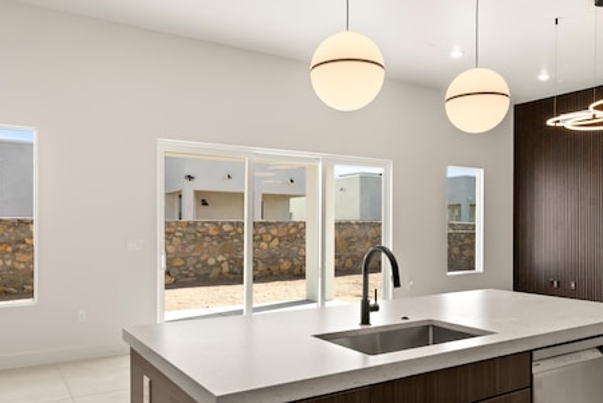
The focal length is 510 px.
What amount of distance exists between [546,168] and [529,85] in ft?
4.46

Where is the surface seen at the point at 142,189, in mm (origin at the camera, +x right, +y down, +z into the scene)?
(-1589, -115, 5111)

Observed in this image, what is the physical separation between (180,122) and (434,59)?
10.1 ft

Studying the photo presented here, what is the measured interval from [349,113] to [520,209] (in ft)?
11.7

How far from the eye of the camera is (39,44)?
4685 mm

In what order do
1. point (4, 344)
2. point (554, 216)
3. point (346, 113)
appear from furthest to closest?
point (554, 216) → point (346, 113) → point (4, 344)

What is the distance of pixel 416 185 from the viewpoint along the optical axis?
7.11 m

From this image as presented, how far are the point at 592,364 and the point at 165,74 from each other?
4.56 meters

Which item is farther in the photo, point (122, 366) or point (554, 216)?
point (554, 216)

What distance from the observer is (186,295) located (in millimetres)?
5450

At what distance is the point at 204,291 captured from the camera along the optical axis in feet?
18.2

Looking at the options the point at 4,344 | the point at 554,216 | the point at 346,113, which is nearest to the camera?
the point at 4,344

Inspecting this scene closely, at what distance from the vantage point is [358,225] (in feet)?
21.9

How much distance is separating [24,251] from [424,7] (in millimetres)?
4276

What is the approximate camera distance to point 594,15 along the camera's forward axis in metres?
4.88

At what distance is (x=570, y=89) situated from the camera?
7305 millimetres

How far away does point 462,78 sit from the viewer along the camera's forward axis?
2772 mm

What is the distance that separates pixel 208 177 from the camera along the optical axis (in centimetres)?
562

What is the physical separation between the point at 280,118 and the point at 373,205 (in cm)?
178

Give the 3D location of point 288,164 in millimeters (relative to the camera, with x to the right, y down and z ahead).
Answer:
(-153, -449, 6214)

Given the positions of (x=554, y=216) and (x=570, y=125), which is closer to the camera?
(x=570, y=125)

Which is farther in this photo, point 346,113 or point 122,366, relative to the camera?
point 346,113

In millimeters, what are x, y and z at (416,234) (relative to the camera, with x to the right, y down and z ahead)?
(1605, 474, 7053)
